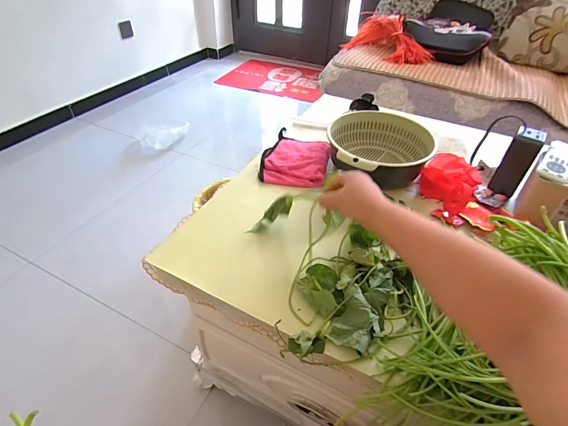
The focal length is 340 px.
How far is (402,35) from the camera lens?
156.2 centimetres

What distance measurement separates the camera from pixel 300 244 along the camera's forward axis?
575mm

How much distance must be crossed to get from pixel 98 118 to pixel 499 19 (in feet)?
7.635

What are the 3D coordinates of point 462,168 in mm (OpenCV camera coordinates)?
(367, -90, 695)

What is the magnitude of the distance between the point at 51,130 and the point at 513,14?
2480 millimetres

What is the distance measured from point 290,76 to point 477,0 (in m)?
1.362

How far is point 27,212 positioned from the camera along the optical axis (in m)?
1.821

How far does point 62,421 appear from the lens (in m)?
1.347

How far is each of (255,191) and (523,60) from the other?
5.158 feet

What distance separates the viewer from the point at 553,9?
1450 mm

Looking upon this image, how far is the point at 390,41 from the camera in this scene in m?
1.591

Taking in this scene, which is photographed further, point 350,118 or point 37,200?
point 37,200

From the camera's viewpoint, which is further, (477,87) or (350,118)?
(477,87)

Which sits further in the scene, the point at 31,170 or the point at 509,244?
the point at 31,170

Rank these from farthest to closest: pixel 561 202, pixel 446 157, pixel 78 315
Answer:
pixel 78 315, pixel 446 157, pixel 561 202

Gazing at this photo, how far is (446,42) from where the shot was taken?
1539 millimetres

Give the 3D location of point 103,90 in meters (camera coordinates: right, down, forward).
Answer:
(-1.179, -0.802, 2.210)

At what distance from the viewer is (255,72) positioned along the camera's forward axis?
2.714 m

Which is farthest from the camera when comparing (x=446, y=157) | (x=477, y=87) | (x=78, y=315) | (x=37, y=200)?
(x=37, y=200)

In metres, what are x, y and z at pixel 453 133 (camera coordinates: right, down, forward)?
(0.445, -0.208, 0.889)

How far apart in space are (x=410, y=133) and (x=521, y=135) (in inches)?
8.07

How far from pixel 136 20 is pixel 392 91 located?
1877 millimetres

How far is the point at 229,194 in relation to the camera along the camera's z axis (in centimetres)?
68.1
